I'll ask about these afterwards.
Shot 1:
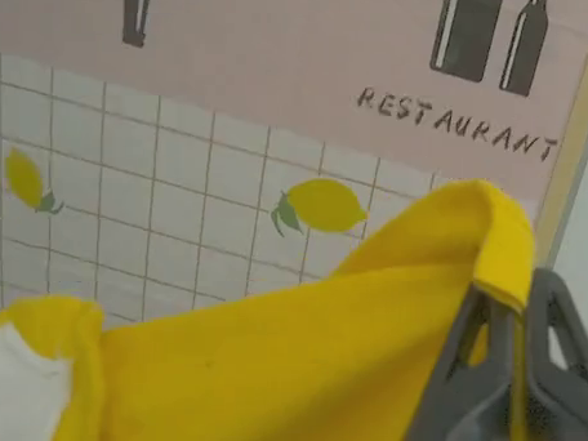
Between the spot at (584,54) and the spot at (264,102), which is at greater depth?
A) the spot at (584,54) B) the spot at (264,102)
B)
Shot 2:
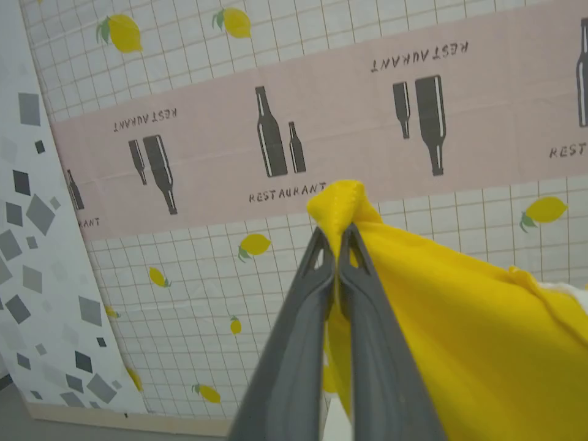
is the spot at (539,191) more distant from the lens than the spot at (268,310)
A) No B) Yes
A)
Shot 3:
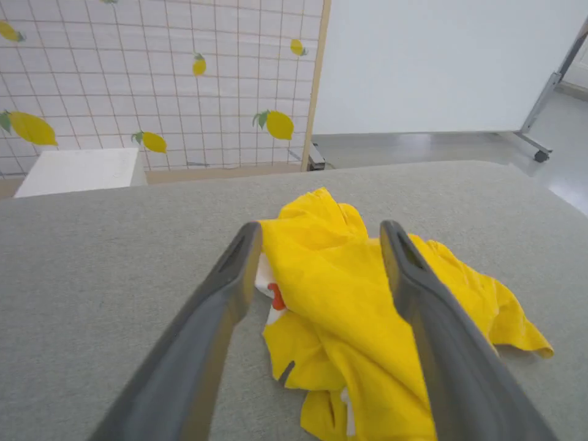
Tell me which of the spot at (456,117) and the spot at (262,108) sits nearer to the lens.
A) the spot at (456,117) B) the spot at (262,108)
B)
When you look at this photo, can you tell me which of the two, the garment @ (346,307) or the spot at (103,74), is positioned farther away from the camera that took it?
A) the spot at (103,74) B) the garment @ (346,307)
A)
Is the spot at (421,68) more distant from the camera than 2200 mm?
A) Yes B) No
B)
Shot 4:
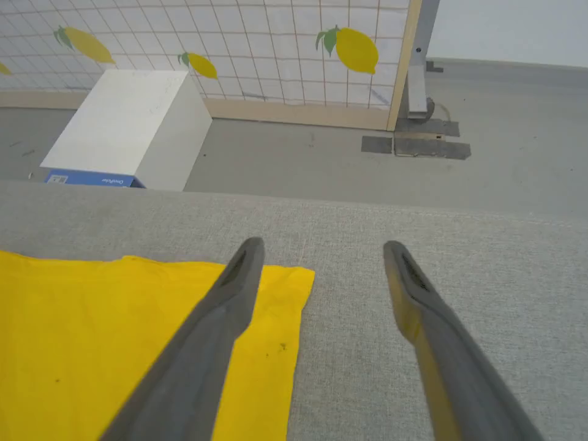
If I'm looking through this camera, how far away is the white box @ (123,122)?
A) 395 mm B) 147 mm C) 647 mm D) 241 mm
C)
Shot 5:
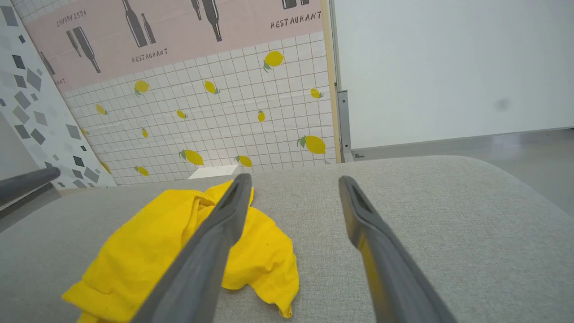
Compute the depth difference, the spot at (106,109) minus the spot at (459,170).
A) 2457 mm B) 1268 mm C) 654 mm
C)
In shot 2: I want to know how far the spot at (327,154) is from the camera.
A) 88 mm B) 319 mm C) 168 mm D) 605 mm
D)
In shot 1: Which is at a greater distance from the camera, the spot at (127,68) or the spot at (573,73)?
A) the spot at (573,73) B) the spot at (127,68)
B)
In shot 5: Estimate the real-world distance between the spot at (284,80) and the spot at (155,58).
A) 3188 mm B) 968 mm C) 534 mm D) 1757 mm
C)
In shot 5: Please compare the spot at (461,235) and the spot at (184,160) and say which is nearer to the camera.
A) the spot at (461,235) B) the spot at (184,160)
A)
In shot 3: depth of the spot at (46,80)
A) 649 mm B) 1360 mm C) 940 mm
A)
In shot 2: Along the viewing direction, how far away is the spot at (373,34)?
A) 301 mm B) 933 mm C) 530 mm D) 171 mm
C)
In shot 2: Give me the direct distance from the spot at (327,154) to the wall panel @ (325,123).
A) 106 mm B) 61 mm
B)
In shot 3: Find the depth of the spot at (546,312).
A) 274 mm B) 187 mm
A)
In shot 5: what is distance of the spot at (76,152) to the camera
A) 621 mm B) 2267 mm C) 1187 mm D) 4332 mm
C)
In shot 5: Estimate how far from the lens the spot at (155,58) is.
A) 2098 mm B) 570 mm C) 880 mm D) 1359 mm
C)
